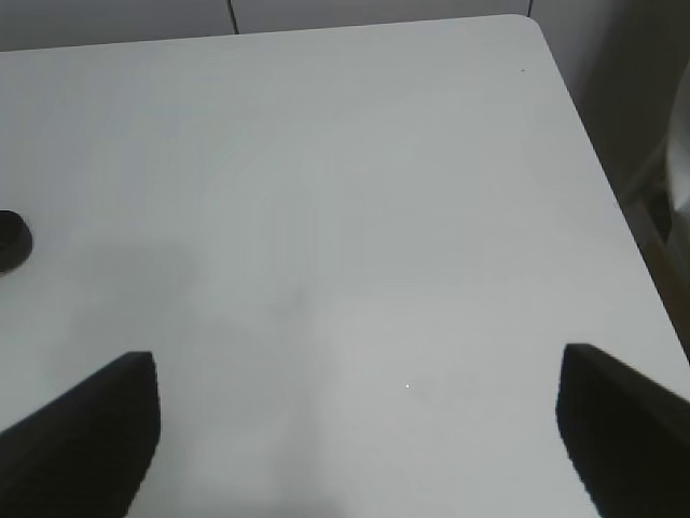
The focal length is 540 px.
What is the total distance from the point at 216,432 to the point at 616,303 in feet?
1.046

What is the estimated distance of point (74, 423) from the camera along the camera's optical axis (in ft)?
0.289

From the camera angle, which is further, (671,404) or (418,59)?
(418,59)

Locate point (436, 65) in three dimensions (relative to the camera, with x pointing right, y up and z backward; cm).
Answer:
(10.0, 19.3, -59.8)

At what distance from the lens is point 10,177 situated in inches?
20.38

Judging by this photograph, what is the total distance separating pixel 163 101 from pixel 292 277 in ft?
0.857

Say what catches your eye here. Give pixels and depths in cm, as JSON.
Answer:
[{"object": "teacup", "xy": [12, 241], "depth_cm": 45.3}]

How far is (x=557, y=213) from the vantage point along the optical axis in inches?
18.87

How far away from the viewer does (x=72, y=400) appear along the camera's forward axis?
0.309 feet

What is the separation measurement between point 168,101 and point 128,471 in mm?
523

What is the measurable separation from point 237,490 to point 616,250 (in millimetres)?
350

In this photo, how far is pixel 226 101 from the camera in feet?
1.871

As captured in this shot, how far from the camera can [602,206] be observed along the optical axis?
0.483 m

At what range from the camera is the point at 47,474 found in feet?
0.263

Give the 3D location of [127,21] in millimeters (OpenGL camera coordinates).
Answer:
(-270, 272, -676)

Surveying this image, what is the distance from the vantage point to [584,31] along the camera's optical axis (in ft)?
2.497

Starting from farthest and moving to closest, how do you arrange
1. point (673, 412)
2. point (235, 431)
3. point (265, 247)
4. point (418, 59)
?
point (418, 59) → point (265, 247) → point (235, 431) → point (673, 412)

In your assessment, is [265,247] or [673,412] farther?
[265,247]
